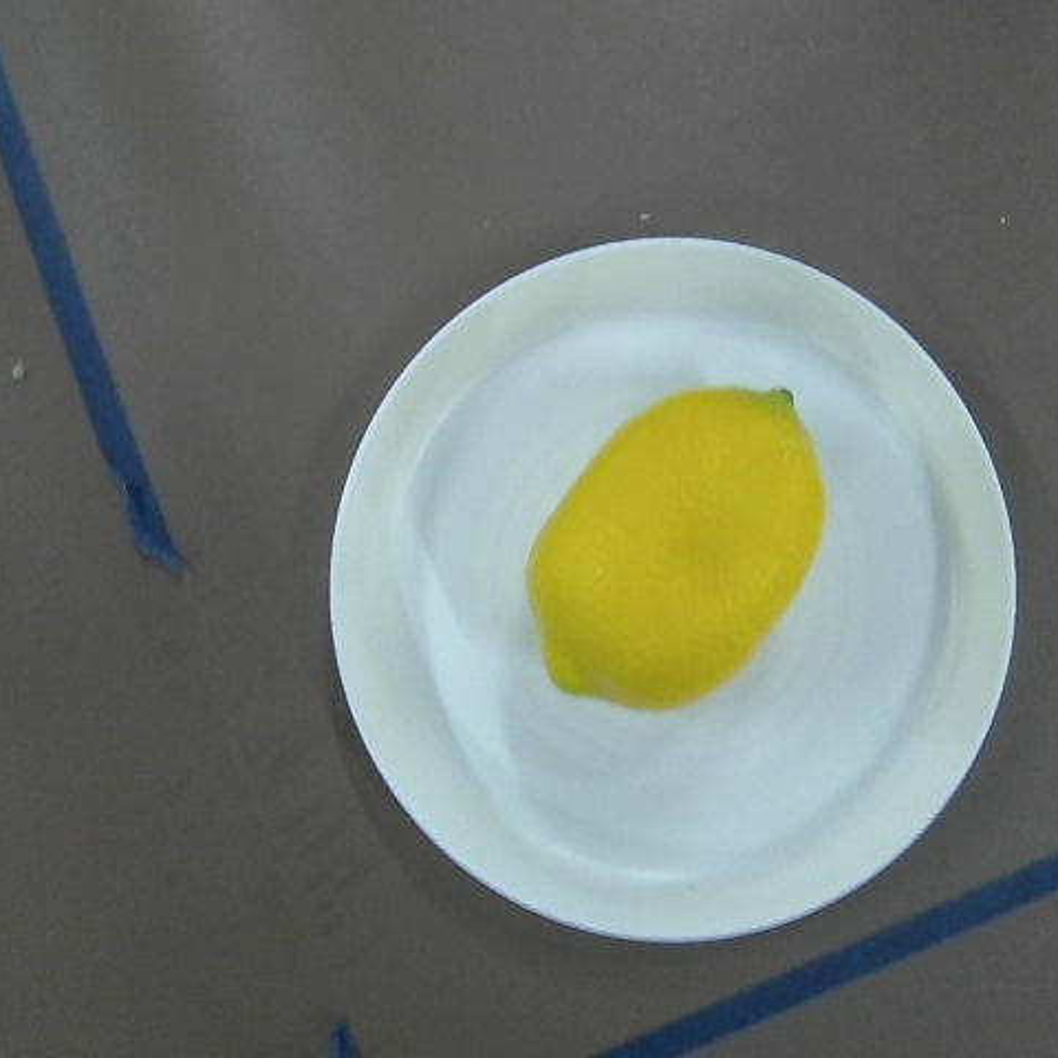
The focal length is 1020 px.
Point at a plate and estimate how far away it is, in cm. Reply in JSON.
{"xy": [724, 816], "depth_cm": 28.9}
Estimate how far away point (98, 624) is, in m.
0.289
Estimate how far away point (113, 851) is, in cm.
28.5
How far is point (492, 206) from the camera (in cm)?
30.4
